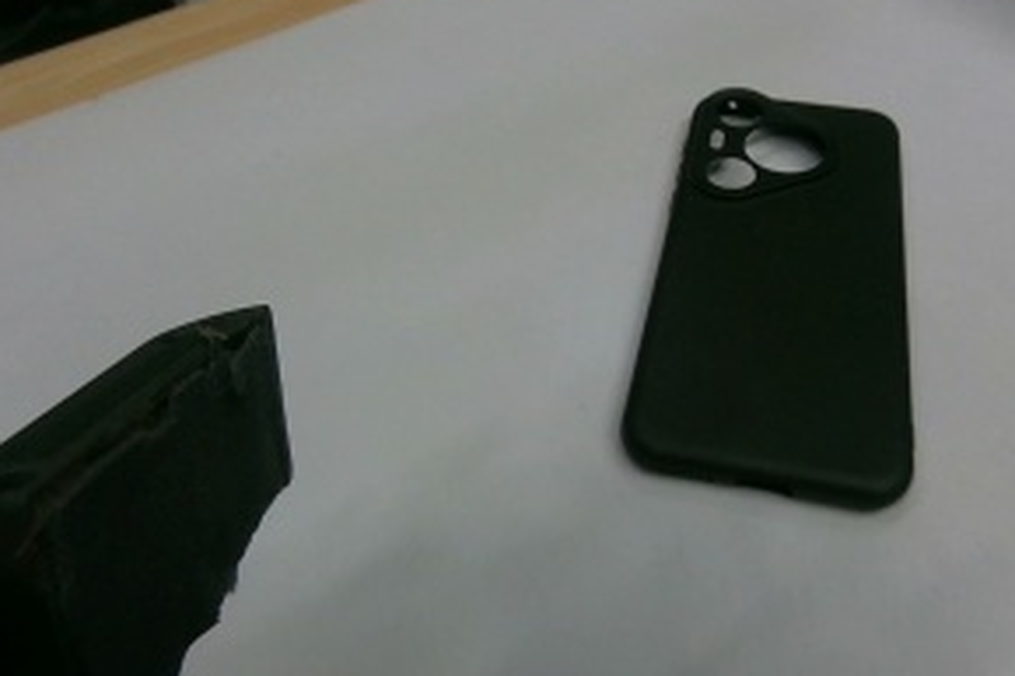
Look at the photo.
<question>Hey, how wide's the black phone case? A rough figure will do.</question>
<answer>7 cm.</answer>
